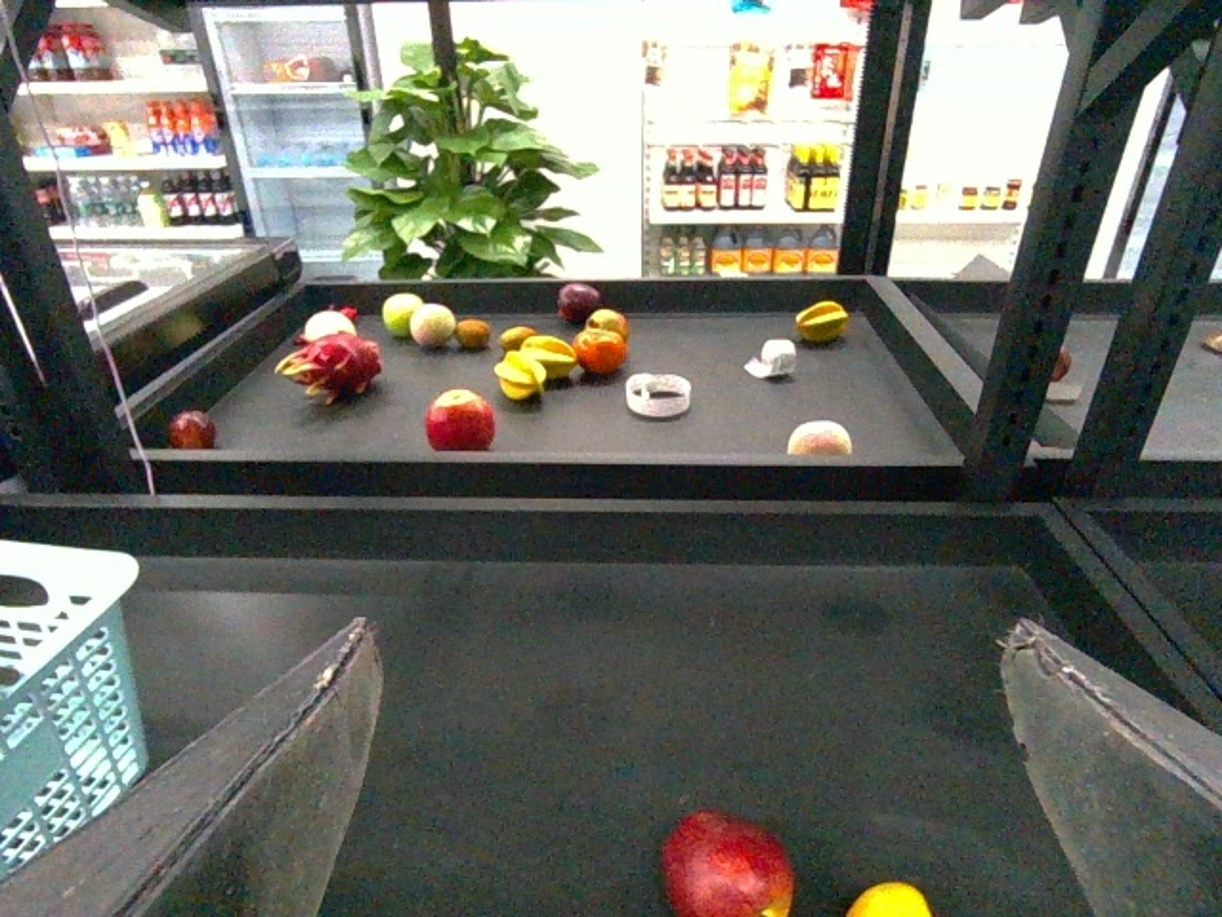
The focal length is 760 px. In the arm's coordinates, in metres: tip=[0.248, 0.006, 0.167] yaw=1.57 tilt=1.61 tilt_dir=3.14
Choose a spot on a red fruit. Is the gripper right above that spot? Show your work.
Red fruit: at (728, 868)
Spot straight below the gripper: below the image
Offset right in the image ≈ 0.055 m
Offset up in the image ≈ 0.224 m
Image right, in the arm's axes = (cos(yaw), sin(yaw)) = (cos(1.57), sin(1.57)) = (0.001, 1.000)
Image up, in the arm's axes = (-sin(yaw), cos(yaw)) = (-1.000, 0.001)
Move = offset right × image right + offset up × image up = 0.055 × (0.001, 1.000) + 0.224 × (-1.000, 0.001) = (-0.224, 0.055) m
New position = tip + move = (0.248, 0.006) + (-0.224, 0.055) = (0.024, 0.061) m
Length of the move = √((-0.224)² + 0.055²) = 0.231 m
Lined up (within 0.02 m)? 0.231 ≥ 0.02, so no
